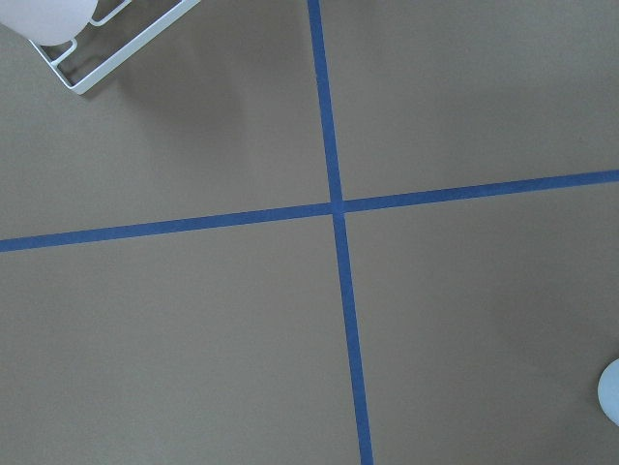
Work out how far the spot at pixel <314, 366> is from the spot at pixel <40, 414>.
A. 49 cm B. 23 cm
B
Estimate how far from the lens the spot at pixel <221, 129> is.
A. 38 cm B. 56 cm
A
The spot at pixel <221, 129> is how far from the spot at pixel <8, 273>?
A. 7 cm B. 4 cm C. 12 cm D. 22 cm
D
